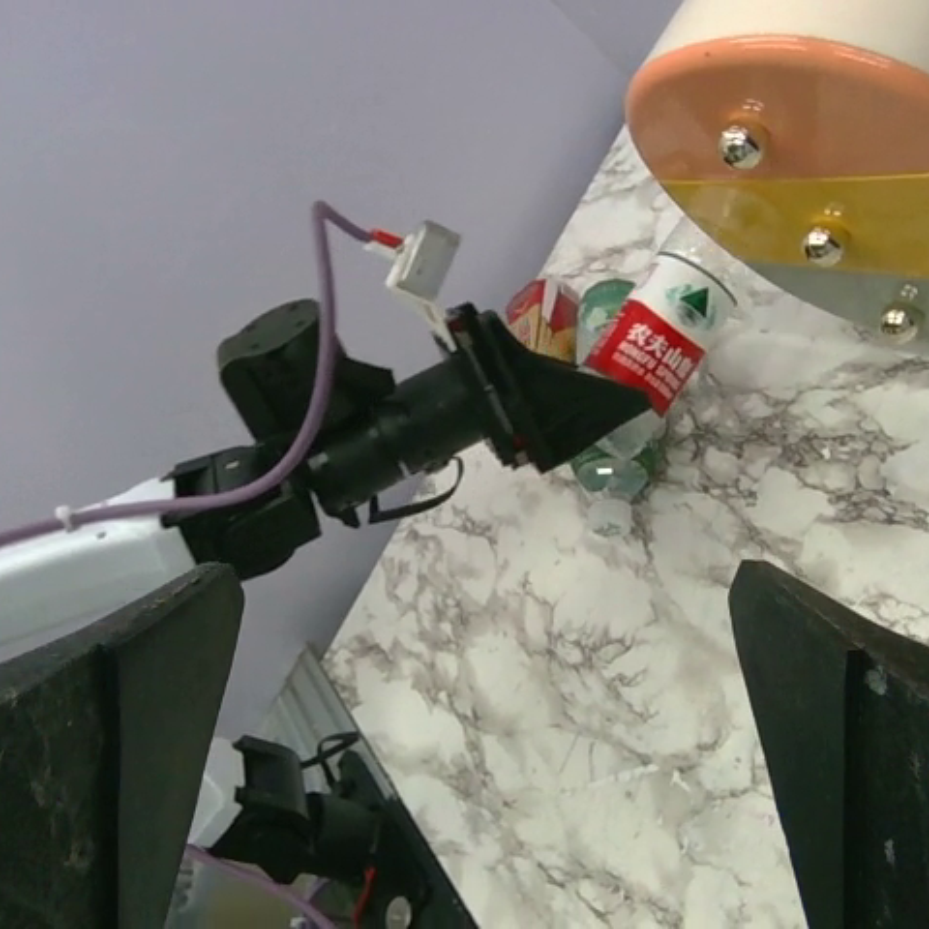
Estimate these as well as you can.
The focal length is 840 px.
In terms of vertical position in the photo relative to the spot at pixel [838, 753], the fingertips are further up.
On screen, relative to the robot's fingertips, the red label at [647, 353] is higher.
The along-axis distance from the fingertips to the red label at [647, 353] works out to 312 millimeters.
